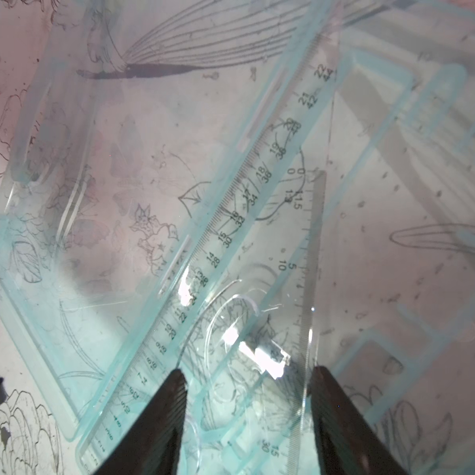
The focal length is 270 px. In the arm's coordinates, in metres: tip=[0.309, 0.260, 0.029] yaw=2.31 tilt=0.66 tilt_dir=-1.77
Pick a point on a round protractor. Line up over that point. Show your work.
Round protractor: at (223, 329)
Where the gripper would land: (270, 362)
Error right in the picture ≈ -0.023 m
Error up in the picture ≈ 0.010 m
Picture right, in the arm's axes = (cos(yaw), sin(yaw)) = (cos(2.31), sin(2.31)) = (-0.674, 0.739)
Picture up, in the arm's axes = (-sin(yaw), cos(yaw)) = (-0.739, -0.674)
Move = error right × picture right + error up × picture up = -0.023 × (-0.674, 0.739) + 0.010 × (-0.739, -0.674) = (0.008, -0.024) m
Goal = tip + move = (0.309, 0.260) + (0.008, -0.024) = (0.317, 0.236) m
Distance to move = √(0.008² + (-0.024)²) = 0.025 m
Lined up before the move (within 0.02 m)? 0.025 ≥ 0.02, so no
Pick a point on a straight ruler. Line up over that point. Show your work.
Straight ruler: at (245, 193)
Where the gripper would land: (270, 362)
Error right in the picture ≈ -0.012 m
Error up in the picture ≈ 0.069 m
Picture right, in the arm's axes = (cos(yaw), sin(yaw)) = (cos(2.31), sin(2.31)) = (-0.674, 0.739)
Picture up, in the arm's axes = (-sin(yaw), cos(yaw)) = (-0.739, -0.674)
Move = error right × picture right + error up × picture up = -0.012 × (-0.674, 0.739) + 0.069 × (-0.739, -0.674) = (-0.043, -0.055) m
Goal = tip + move = (0.309, 0.260) + (-0.043, -0.055) = (0.266, 0.205) m
Distance to move = √((-0.043)² + (-0.055)²) = 0.070 m
Lined up before the move (within 0.02 m)? 0.070 ≥ 0.02, so no
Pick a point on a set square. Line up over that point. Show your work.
Set square: at (312, 246)
Where the gripper would land: (270, 362)
Error right in the picture ≈ 0.018 m
Error up in the picture ≈ 0.046 m
Picture right, in the arm's axes = (cos(yaw), sin(yaw)) = (cos(2.31), sin(2.31)) = (-0.674, 0.739)
Picture up, in the arm's axes = (-sin(yaw), cos(yaw)) = (-0.739, -0.674)
Move = error right × picture right + error up × picture up = 0.018 × (-0.674, 0.739) + 0.046 × (-0.739, -0.674) = (-0.046, -0.018) m
Goal = tip + move = (0.309, 0.260) + (-0.046, -0.018) = (0.263, 0.242) m
Distance to move = √((-0.046)² + (-0.018)²) = 0.049 m
Lined up before the move (within 0.02 m)? 0.049 ≥ 0.02, so no
